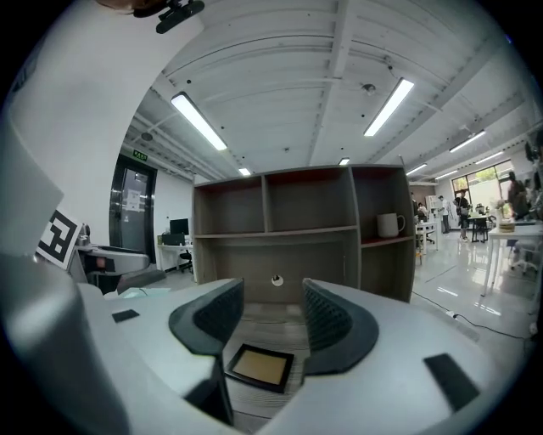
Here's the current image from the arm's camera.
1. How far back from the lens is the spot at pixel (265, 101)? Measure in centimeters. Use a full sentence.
Looking through the camera, the spot at pixel (265, 101) is about 151.6 cm away.
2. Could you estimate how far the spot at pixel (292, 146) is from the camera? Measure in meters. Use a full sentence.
Relative to the camera, the spot at pixel (292, 146) sits at a depth of 2.743 m.
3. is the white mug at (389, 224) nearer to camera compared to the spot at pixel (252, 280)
yes
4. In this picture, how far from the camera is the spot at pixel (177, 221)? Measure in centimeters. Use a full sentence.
From the lens, the spot at pixel (177, 221) is about 241.8 cm away.
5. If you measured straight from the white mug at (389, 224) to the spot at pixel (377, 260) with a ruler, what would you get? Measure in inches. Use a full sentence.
The white mug at (389, 224) and the spot at pixel (377, 260) are 7.5 in apart.
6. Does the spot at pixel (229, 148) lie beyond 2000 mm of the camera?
yes
